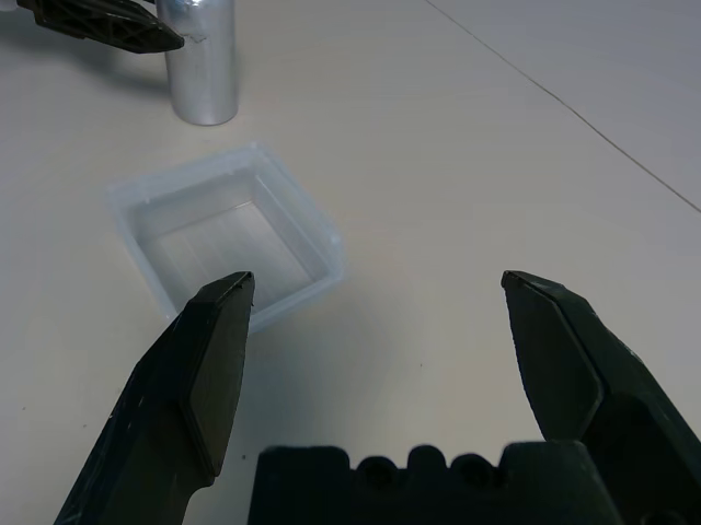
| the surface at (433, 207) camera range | 337 mm |
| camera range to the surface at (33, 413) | 205 mm |
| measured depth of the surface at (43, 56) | 370 mm |
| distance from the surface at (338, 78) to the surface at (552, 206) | 234 mm |
